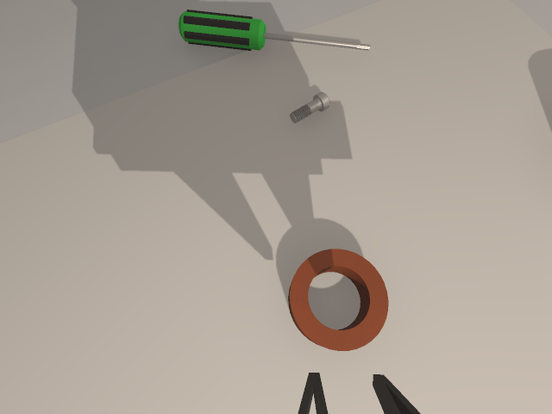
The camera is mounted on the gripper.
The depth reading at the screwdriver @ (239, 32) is 9 inches.
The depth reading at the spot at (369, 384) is 6 inches.
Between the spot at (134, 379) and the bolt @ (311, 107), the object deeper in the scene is the bolt @ (311, 107).
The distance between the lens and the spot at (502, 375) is 6 inches.
